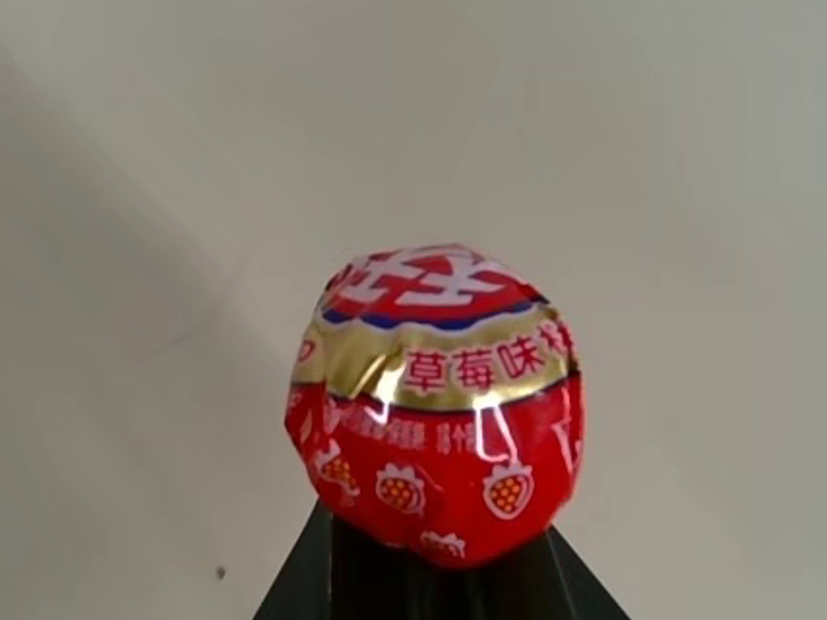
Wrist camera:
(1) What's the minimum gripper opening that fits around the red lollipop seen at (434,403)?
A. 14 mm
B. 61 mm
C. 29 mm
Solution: C. 29 mm
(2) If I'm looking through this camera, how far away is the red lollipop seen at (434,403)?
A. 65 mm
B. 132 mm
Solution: A. 65 mm
